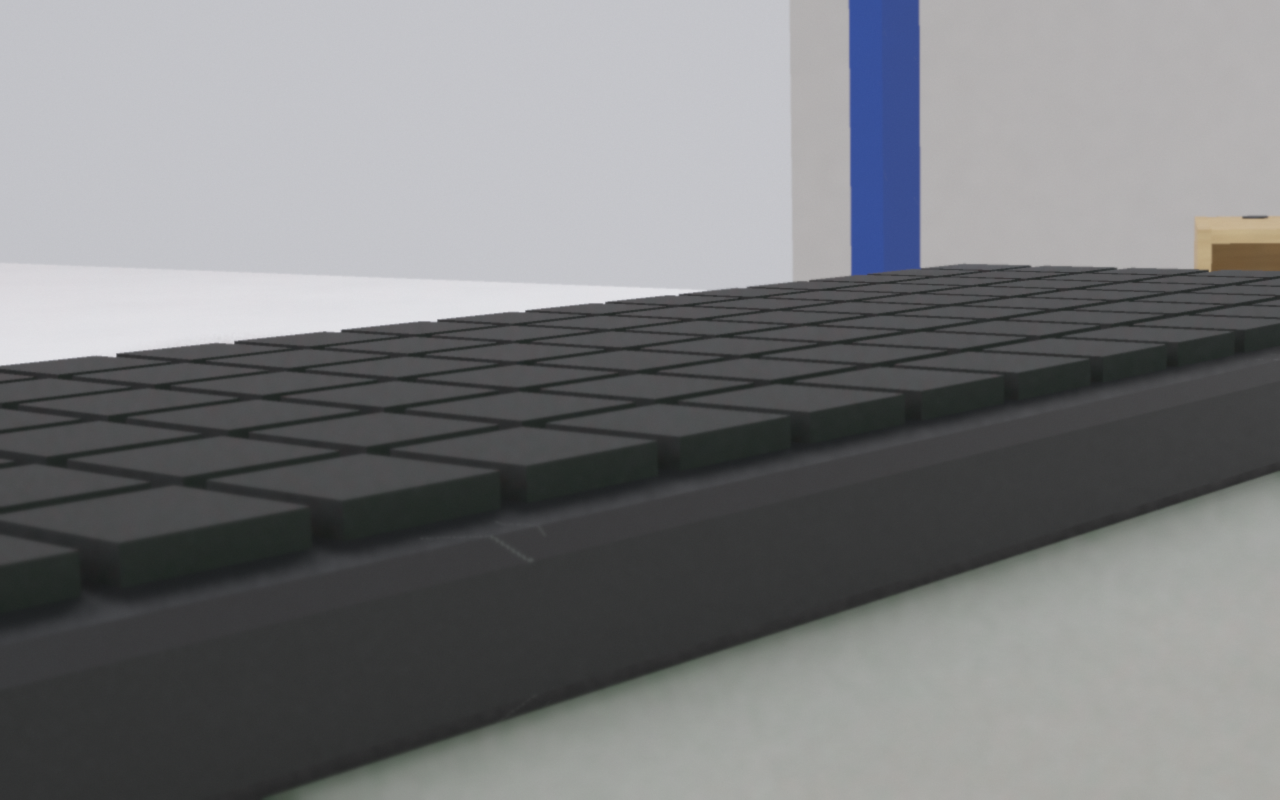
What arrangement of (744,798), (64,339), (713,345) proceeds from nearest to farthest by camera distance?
(744,798) → (713,345) → (64,339)

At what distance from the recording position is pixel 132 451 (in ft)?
0.560

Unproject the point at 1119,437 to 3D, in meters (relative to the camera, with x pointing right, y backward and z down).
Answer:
(0.051, -0.213, 0.004)

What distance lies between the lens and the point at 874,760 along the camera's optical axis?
0.446 ft

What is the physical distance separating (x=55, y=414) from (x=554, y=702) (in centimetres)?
7.6

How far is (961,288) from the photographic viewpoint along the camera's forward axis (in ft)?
1.141

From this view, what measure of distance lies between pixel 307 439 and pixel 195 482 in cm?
1.9

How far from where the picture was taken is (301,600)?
13.1cm

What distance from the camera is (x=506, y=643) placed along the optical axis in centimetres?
14.4

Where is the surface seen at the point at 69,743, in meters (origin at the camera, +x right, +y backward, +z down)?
(-0.033, -0.117, 0.020)

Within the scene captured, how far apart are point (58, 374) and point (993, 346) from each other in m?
0.113

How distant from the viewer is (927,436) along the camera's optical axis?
0.190 m

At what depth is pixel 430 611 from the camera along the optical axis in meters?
0.138

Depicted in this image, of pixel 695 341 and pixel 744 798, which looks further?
pixel 695 341

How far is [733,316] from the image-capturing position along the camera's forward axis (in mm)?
300

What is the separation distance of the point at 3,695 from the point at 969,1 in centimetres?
436.0

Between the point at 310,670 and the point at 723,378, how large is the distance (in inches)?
3.72

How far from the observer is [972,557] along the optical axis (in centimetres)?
19.2

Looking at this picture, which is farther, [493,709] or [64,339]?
[64,339]

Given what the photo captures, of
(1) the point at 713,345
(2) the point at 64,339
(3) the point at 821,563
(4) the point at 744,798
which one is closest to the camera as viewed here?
(4) the point at 744,798

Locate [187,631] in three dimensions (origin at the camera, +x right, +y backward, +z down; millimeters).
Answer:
(-28, -124, 14)

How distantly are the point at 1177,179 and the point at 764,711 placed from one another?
3849 millimetres
